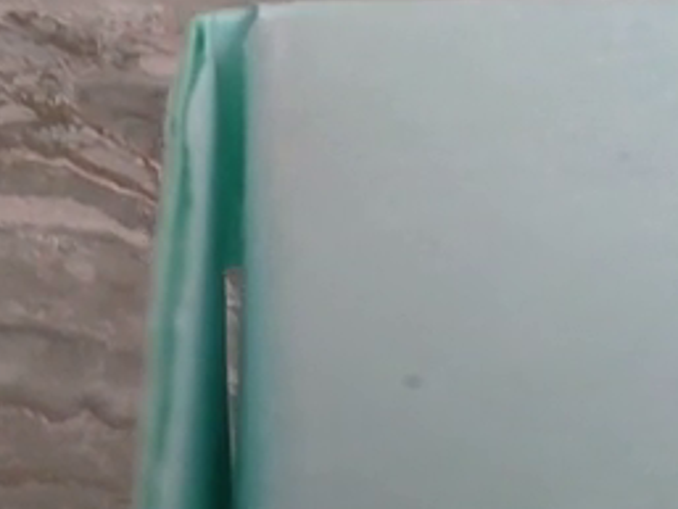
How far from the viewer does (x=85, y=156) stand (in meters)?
0.25

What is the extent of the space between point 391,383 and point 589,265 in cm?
1.1

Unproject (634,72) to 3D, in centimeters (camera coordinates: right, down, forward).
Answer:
(1.5, -0.9, 5.6)

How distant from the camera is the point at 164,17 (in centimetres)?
31.2

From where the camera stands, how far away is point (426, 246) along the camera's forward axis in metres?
0.05

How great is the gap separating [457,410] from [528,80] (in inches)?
0.75

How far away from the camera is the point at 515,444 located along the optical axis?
0.04 meters

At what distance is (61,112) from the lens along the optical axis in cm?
26.4

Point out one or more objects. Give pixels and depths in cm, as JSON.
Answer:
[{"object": "paper box", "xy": [629, 265], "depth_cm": 4.9}]

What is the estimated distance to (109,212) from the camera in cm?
24.0

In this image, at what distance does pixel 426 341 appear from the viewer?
46 mm

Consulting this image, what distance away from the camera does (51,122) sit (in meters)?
0.26

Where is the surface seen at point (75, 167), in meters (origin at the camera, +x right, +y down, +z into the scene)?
(-0.064, -0.021, 0.248)
